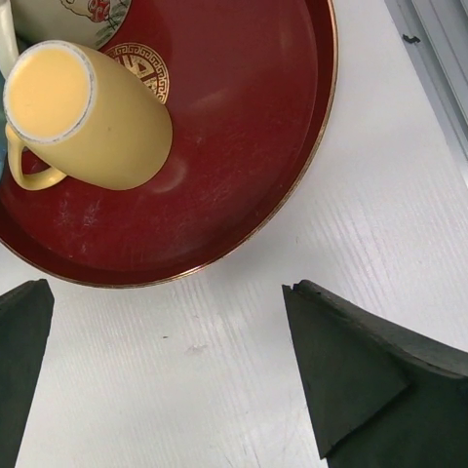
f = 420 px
Q1. Moving the yellow mug @ (89, 117) away from the photo's centre by pushing: which side is the pusher on, right or left?
(A) left
(B) right
A1. (B)

Q2. If I poke the yellow mug @ (89, 117) on its left side, will it slide toward the centre of the photo?
(A) no
(B) yes
A2. (B)

